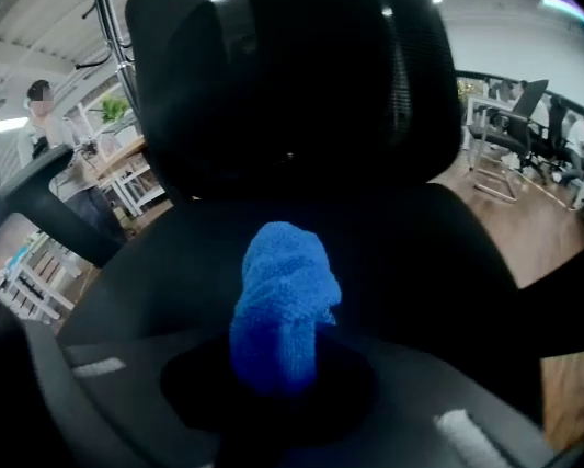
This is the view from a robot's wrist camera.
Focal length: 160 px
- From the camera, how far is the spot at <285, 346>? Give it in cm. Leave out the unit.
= 6.5
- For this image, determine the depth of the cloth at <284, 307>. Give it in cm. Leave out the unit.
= 6.9
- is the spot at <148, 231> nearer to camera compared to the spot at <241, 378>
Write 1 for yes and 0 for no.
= 0
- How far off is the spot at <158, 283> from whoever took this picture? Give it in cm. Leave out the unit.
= 14.8
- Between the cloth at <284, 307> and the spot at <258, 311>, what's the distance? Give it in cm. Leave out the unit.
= 1.2
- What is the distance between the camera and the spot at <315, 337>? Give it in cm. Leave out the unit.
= 7.4
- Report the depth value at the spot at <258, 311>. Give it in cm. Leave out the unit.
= 6.9
